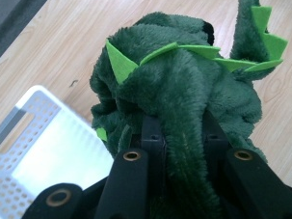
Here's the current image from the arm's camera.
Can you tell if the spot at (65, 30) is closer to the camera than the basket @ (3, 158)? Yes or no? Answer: no
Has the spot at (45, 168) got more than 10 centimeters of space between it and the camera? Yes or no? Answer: yes
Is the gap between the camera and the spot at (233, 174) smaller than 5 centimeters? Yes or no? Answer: no
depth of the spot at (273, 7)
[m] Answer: 0.353 meters
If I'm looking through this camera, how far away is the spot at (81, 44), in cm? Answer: 40.6 centimeters
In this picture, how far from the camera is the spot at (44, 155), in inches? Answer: 14.5 inches
